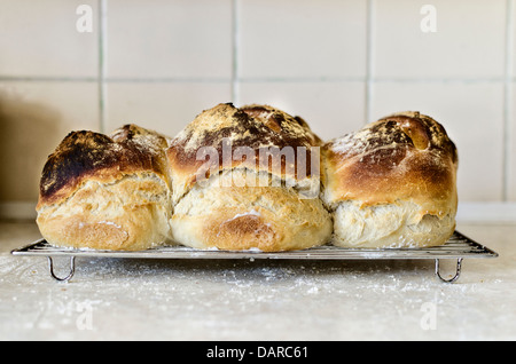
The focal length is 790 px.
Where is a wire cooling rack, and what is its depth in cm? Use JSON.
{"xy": [321, 252], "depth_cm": 65.6}
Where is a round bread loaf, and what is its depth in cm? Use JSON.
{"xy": [247, 181], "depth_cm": 67.2}
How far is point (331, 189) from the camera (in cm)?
69.9
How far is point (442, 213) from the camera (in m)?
0.684
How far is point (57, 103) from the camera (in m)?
0.948
